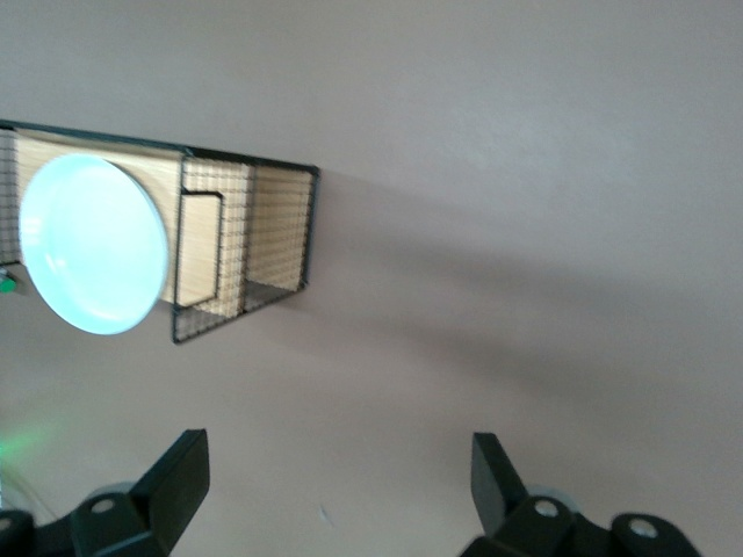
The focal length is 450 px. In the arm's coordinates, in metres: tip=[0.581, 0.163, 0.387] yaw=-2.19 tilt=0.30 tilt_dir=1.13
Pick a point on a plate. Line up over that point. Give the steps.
Plate: pixel (94, 240)
Going straight down, the gripper lands at: (459, 276)
Gap right in the image ≈ -0.365 m
Gap up in the image ≈ 0.050 m
Image right, in the arm's axes = (cos(yaw), sin(yaw)) = (cos(-2.19), sin(-2.19)) = (-0.580, -0.814)
Image up, in the arm's axes = (-sin(yaw), cos(yaw)) = (0.814, -0.580)
Move = gap right × image right + gap up × image up = -0.365 × (-0.580, -0.814) + 0.050 × (0.814, -0.580) = (0.252, 0.268) m
Target = tip + move = (0.581, 0.163) + (0.252, 0.268) = (0.833, 0.431) m
Length of the move = √(0.252² + 0.268²) = 0.368 m
Lined up already (within 0.02 m)? 0.368 ≥ 0.02, so no
